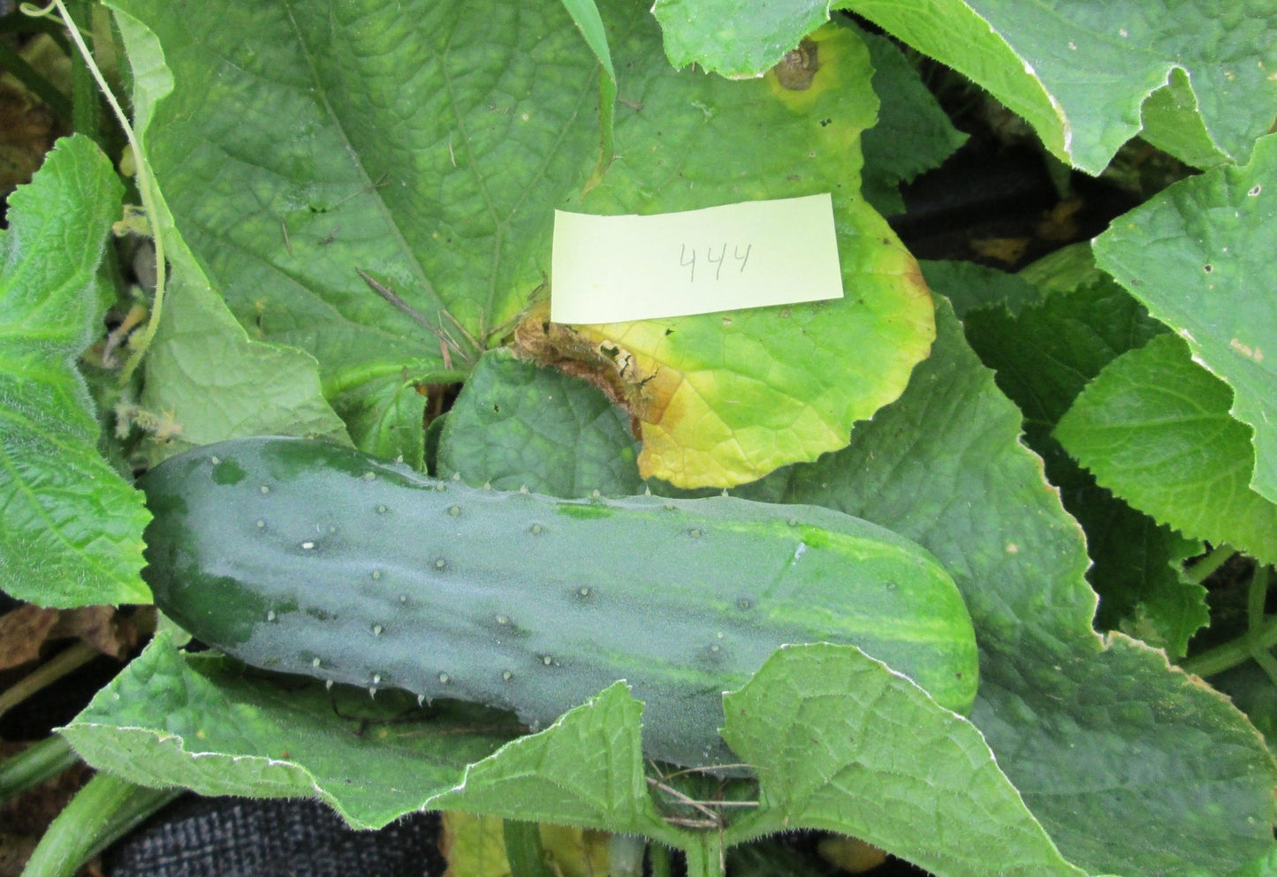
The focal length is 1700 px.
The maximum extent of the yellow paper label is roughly 7.7 cm.
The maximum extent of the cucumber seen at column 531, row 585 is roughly 19.6 cm.
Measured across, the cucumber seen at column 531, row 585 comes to 5.2 cm.
